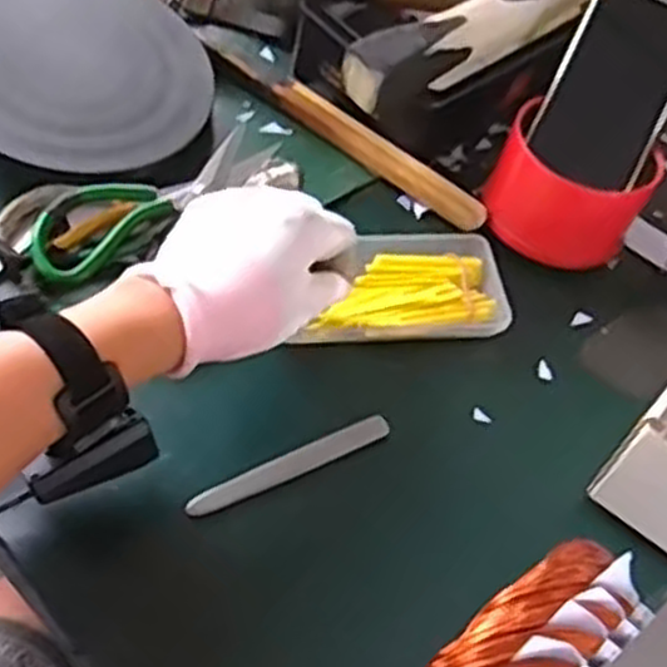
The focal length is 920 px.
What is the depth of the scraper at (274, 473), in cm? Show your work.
Edges: (186, 513), (388, 423)
Real size: about 12.8 cm
Size in pixels = sqrt((388 - 186)^2 + (513 - 423)^2) = 221 px
Distance = focal length * real size / size in pixels = 920 * 12.8 / 221 = 53.3 cm
